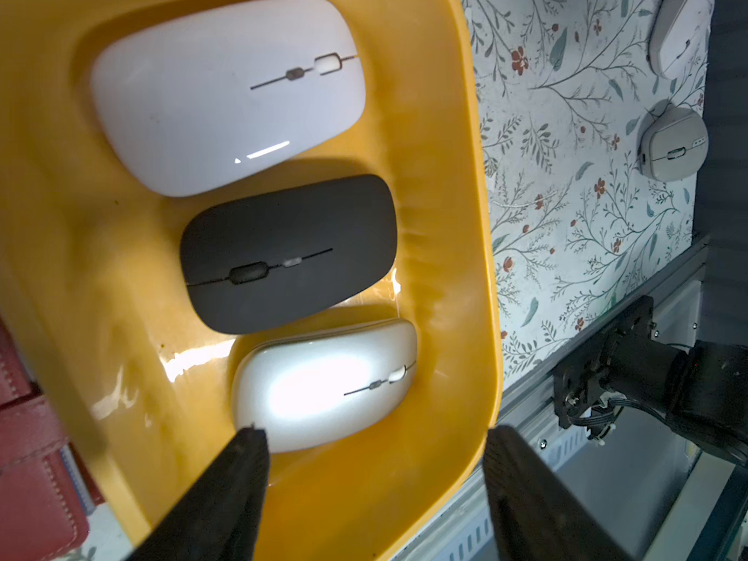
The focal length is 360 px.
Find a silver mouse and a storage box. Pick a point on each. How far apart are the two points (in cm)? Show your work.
Silver mouse: at (324, 386), depth: about 17.9 cm
Storage box: at (467, 167), depth: about 16.2 cm
Gap across the image: about 11.8 cm
Depth gap = 17.9 - 16.2 = 1.7 cm
Straight-line distance = sqrt(gap across the image^2 + depth gap^2) = sqrt(11.8^2 + 1.7^2) = 11.9 cm
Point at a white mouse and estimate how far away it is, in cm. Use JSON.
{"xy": [225, 90], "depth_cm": 13.4}
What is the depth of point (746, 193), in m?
0.50
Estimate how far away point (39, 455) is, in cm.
12.6
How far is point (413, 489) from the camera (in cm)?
18.3
